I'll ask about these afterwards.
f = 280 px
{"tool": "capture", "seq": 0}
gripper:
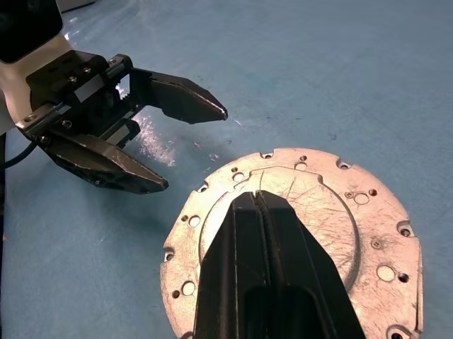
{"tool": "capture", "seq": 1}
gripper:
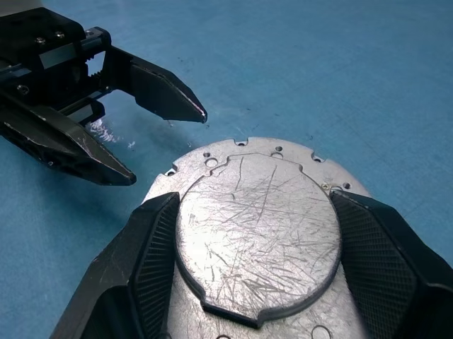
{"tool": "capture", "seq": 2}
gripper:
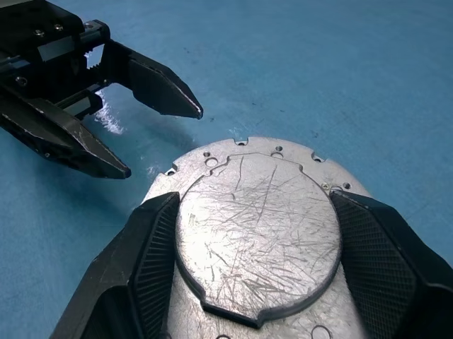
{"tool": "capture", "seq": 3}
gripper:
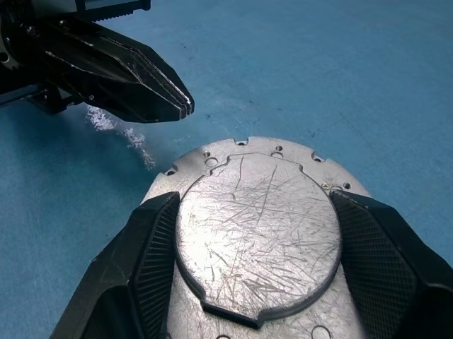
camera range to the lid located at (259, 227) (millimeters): 91
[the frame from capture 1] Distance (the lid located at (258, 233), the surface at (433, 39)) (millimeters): 274
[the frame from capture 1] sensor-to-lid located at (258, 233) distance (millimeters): 89
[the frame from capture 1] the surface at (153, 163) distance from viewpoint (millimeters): 175
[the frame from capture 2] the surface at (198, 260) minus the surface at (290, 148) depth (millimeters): -35
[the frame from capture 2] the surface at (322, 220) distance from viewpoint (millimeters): 92
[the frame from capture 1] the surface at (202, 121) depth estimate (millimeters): 146
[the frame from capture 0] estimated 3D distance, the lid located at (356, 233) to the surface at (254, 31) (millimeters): 252
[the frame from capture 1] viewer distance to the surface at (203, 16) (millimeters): 315
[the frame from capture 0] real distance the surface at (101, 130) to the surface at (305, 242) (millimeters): 154
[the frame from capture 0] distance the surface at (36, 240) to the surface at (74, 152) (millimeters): 105
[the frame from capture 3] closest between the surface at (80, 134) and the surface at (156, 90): surface at (156, 90)
